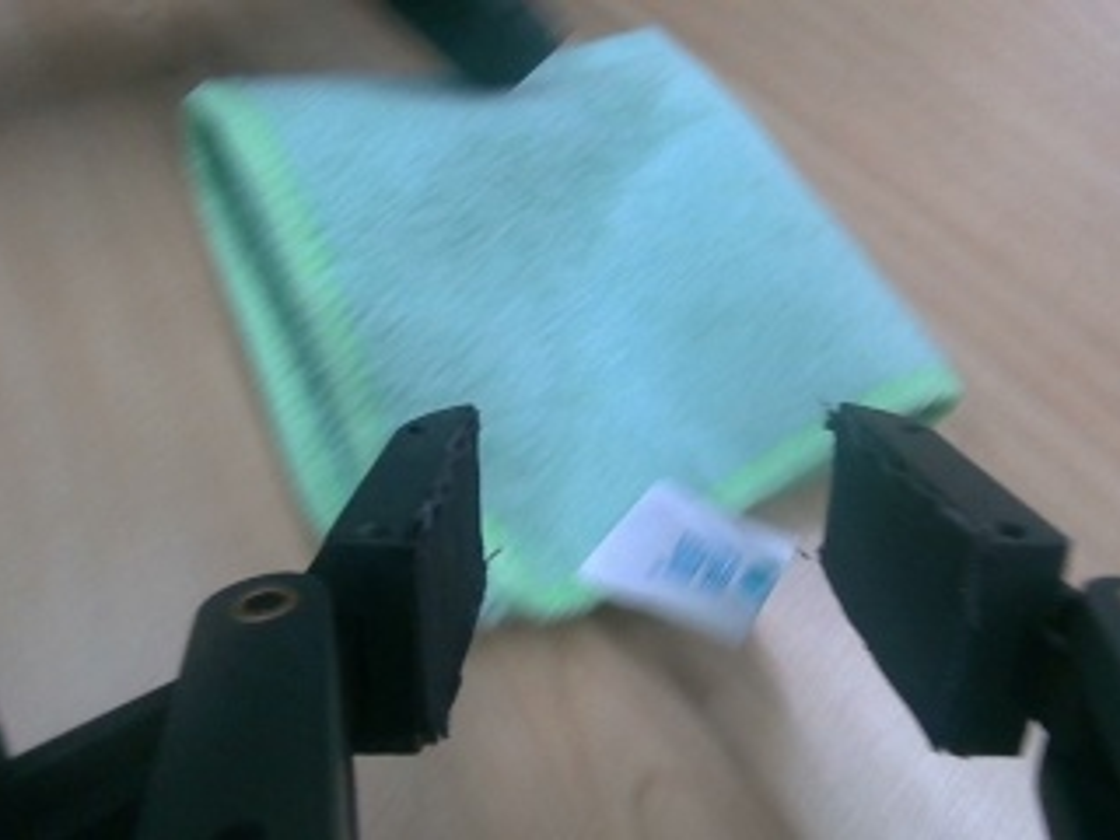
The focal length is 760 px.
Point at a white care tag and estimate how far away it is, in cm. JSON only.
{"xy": [687, 561], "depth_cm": 12.8}
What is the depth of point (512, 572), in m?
0.145
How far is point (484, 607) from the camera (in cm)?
14.3
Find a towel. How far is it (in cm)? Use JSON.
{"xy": [551, 253], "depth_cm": 16.6}
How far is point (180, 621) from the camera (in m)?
0.155
